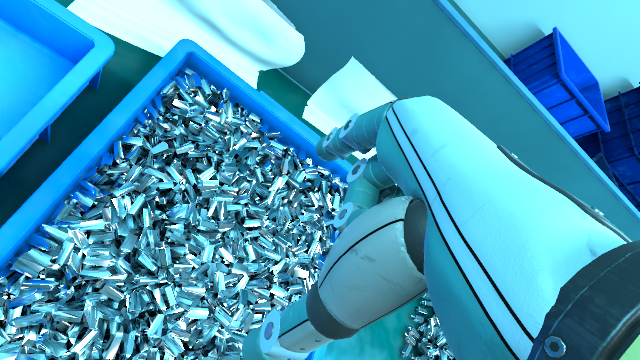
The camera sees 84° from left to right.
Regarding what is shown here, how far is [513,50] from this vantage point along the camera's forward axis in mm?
1107

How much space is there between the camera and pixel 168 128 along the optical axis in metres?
0.36

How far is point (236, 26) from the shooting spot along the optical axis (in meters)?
0.45

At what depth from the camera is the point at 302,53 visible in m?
0.49

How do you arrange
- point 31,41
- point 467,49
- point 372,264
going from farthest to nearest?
point 467,49 → point 31,41 → point 372,264

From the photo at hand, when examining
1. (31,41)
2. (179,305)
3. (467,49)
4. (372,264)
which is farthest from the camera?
(467,49)

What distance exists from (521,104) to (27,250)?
1.769 feet

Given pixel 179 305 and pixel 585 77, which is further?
pixel 585 77

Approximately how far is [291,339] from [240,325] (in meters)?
0.23

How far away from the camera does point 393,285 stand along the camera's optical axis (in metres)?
0.10

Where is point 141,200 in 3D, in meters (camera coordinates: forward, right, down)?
(0.321, -0.161, 0.019)

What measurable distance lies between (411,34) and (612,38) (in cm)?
94.6

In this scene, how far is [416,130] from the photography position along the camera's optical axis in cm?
11.5

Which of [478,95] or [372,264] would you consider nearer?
[372,264]

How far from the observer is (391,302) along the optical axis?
10.4 cm

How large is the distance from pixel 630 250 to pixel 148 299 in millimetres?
319

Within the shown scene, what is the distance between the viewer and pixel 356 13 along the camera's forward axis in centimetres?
42.0

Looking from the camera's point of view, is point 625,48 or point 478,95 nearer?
point 478,95

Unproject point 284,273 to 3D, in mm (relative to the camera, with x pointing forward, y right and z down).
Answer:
(380, -38, 100)

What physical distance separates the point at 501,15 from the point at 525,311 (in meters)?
1.19

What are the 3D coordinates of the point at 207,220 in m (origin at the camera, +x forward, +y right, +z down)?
(0.340, -0.107, 0.039)

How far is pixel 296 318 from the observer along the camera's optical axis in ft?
0.43

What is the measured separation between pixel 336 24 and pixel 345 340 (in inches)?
15.52
